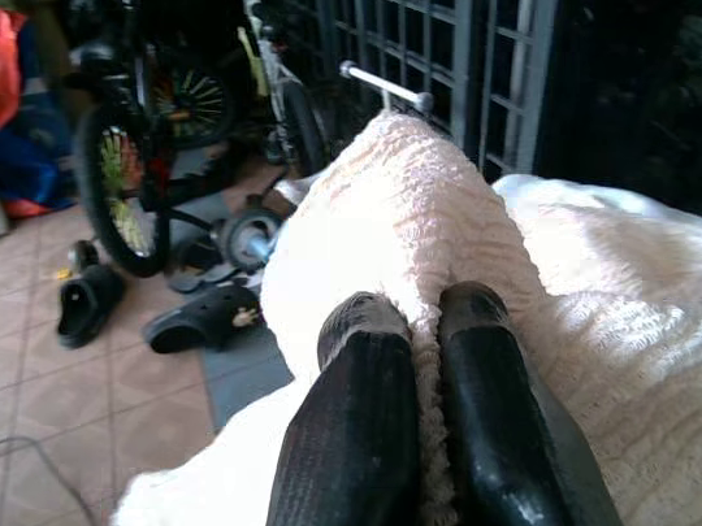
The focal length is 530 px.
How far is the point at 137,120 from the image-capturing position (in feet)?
4.62

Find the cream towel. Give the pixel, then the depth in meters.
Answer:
(411, 216), 0.105 meters

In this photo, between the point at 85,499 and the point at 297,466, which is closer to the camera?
the point at 297,466

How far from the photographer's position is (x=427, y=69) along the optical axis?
1282 mm

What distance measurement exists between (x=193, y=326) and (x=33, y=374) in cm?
40.1

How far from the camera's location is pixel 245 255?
4.477ft

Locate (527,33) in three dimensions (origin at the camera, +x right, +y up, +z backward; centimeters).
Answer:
(33.4, 43.6, -99.5)

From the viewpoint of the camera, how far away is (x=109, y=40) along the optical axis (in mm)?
1324

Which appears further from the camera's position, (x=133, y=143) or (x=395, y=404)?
(x=133, y=143)

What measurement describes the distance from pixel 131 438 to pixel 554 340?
1.11m

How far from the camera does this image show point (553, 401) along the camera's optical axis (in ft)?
0.20

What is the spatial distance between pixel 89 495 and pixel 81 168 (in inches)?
26.17

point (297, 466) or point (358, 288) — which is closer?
point (297, 466)

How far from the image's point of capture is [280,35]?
1.43 m

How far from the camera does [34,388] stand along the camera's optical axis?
118.0 centimetres

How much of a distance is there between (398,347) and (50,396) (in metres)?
1.30

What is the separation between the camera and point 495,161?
118.5 cm

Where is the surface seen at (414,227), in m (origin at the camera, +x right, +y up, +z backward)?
(0.012, 0.007, -0.102)
